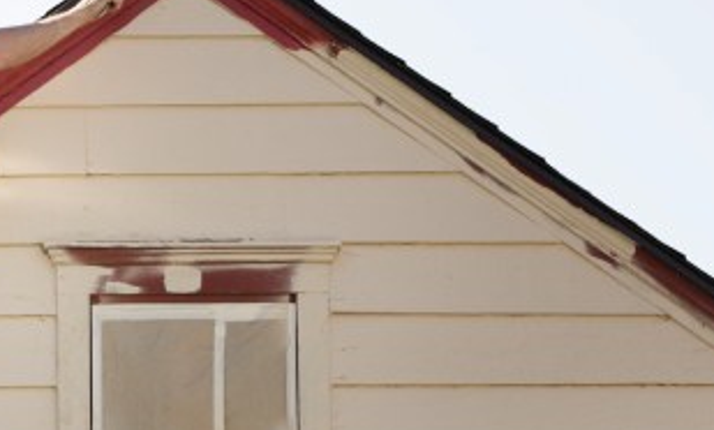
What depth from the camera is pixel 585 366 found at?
958 centimetres

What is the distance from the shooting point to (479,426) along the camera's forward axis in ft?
31.1

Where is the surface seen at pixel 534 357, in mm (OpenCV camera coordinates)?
(672, 537, 9570)

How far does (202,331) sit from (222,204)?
1.62 ft

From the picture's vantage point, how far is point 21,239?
945 cm

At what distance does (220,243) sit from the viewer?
9526mm

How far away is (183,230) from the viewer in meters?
9.54

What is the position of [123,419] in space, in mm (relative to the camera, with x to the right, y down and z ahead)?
(-873, 766, 9405)

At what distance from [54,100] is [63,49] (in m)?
0.20

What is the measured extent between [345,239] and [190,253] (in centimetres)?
59

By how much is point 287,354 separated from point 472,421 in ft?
2.42

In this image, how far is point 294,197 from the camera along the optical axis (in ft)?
31.6

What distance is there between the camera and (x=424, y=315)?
31.3 feet

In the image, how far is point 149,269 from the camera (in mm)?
9493

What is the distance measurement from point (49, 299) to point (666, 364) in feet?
7.70

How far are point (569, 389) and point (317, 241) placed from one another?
1.10m

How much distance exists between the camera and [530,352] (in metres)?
9.57

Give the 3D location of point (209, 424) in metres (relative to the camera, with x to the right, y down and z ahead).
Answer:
(-0.55, 0.78, 9.44)
